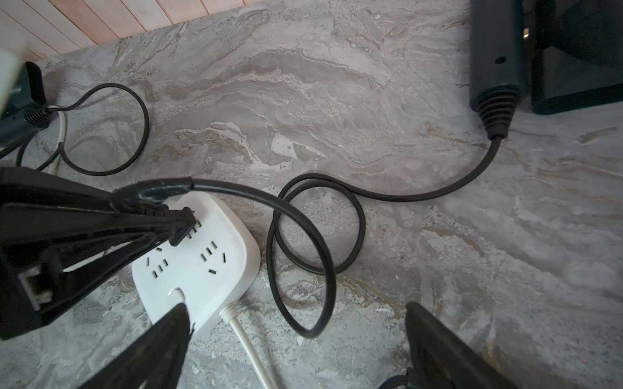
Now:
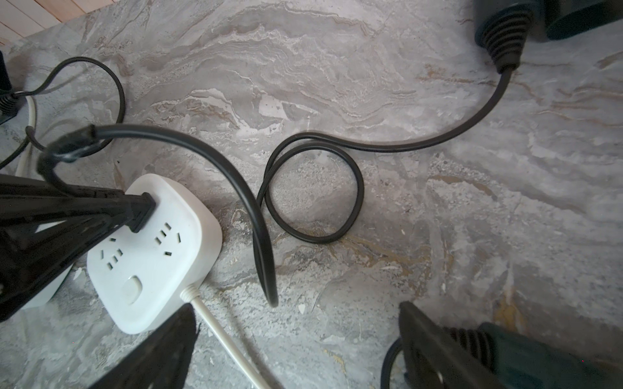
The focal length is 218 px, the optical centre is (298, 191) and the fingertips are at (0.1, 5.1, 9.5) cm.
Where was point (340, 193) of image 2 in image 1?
[341, 234]
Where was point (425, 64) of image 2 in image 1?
[425, 122]
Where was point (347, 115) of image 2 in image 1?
[352, 161]
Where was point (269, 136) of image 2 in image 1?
[279, 173]
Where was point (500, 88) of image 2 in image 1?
[490, 154]
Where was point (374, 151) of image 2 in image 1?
[374, 198]
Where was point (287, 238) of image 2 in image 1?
[291, 271]
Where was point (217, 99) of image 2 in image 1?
[234, 132]
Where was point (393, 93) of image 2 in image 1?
[394, 145]
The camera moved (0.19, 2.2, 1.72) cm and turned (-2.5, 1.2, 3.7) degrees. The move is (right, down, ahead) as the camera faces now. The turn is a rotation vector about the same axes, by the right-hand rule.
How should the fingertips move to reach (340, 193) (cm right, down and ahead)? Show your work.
In image 1: (341, 234)
Lens distortion: small, but non-square pixels can throw off triangulation
Estimated depth ≈ 16.9 cm
Right of the camera = (x - centre x) * depth / focal length = (340 - 298) * 16.9 / 218 = 3.3 cm
Down from the camera = (y - centre y) * depth / focal length = (193 - 191) * 16.9 / 218 = 0.2 cm
Offset = (right, down, depth) - fingertips = (3.3, 0.2, 16.9) - (0.1, 5.1, 9.5) = (3.2, -4.9, 7.4) cm
Between the fingers? no
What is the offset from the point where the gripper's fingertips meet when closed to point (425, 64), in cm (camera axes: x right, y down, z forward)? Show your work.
In image 1: (425, 122)
Lens distortion: small, but non-square pixels can throw off triangulation
Estimated depth ≈ 17.4 cm
Right of the camera ≈ 10.2 cm
Down from the camera ≈ -9.5 cm
Offset = (right, down, depth) - fingertips = (10.2, -9.5, 17.4) - (0.1, 5.1, 9.5) = (10.1, -14.6, 7.9) cm
Between the fingers? no
